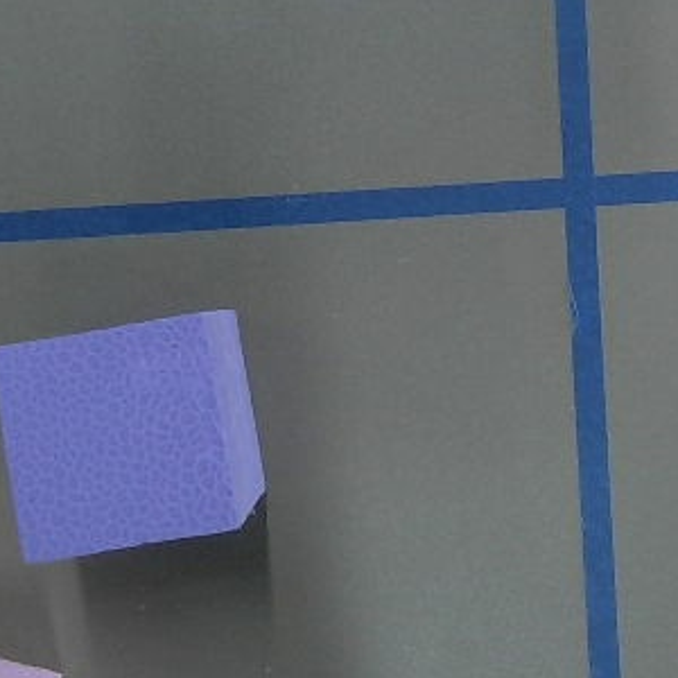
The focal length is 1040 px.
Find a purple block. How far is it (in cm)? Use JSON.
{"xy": [132, 441], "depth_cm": 28.6}
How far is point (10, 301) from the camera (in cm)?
34.7
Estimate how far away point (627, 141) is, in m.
0.340
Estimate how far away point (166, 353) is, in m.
0.286
